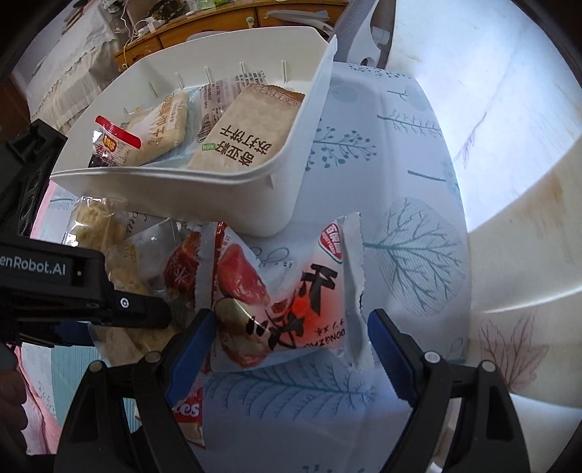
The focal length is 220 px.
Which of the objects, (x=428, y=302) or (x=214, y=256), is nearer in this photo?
(x=214, y=256)

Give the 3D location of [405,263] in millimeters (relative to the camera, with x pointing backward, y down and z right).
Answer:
(-155, 10, 87)

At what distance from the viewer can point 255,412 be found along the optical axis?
0.126 metres

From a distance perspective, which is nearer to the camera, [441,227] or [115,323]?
[115,323]

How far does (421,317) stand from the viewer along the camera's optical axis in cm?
14.0

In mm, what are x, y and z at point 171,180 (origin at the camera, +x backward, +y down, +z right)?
(-93, -34, -59)

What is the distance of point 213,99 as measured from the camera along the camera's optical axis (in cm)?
17.0

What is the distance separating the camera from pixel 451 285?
14.6 cm

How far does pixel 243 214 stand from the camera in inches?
4.85

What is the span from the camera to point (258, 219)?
0.429 ft

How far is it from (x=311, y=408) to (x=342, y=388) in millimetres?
26

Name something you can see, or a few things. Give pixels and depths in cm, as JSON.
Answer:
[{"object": "bin", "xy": [218, 189], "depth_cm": 9.5}, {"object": "beige cracker packet", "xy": [251, 135], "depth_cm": 15.3}, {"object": "tree-print tablecloth", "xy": [411, 237], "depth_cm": 16.1}]

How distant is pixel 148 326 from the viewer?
103 millimetres

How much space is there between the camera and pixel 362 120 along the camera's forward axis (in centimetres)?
20.6

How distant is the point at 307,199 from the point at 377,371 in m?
0.141

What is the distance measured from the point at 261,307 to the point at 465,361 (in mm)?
167

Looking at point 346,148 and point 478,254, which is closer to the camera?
point 478,254

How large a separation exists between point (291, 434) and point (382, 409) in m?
0.068
